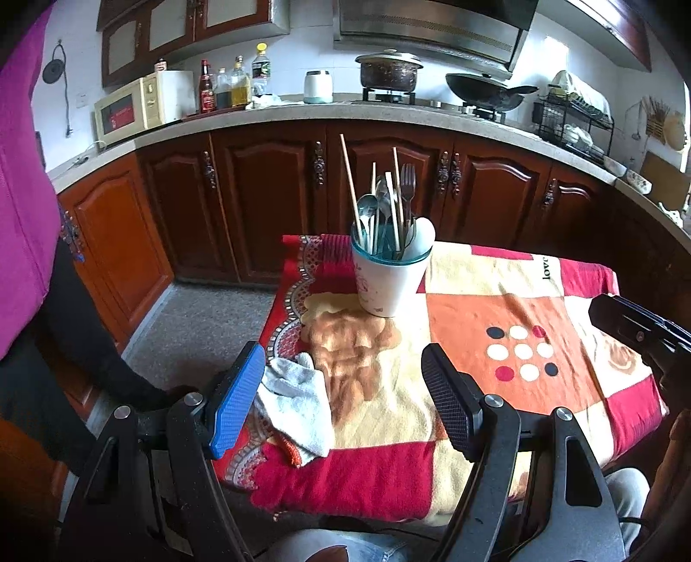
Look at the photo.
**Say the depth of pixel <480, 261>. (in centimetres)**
48.3 cm

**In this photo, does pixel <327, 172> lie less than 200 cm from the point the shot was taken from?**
Yes

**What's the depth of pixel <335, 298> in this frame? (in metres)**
0.462 m

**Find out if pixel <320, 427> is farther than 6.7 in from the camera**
Yes

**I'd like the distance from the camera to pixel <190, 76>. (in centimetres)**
91.5 cm

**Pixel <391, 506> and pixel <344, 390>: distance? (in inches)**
6.4 in

